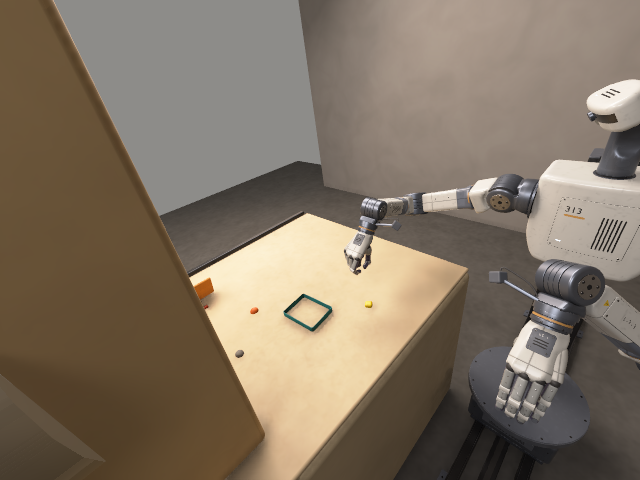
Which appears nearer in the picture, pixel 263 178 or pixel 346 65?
pixel 346 65

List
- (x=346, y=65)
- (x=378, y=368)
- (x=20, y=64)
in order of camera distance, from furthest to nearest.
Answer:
1. (x=346, y=65)
2. (x=378, y=368)
3. (x=20, y=64)

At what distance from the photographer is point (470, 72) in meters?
2.456

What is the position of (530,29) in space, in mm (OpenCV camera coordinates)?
(1548, -1548, 2074)

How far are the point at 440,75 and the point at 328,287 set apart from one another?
8.242ft

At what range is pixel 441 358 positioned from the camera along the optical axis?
48.52 inches

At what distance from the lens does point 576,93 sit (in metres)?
2.056

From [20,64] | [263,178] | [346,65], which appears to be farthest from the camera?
[263,178]

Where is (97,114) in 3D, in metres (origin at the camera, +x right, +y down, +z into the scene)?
(-0.250, -0.141, 0.316)

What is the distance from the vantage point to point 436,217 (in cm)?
321.8

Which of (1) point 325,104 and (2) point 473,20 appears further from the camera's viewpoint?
(1) point 325,104

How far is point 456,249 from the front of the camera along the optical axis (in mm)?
2665

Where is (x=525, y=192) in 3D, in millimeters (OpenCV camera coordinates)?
(609, -141, 836)

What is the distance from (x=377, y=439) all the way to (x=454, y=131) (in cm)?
275.9

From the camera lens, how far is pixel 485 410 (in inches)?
49.12

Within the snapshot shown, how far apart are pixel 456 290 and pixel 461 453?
32.38 inches

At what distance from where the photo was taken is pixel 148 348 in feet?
1.430

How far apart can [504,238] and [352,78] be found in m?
2.409

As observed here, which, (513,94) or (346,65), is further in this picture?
(346,65)

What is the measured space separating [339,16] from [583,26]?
219.3 cm

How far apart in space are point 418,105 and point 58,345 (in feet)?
10.677

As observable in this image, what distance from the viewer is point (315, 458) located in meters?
0.687

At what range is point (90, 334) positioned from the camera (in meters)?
0.375
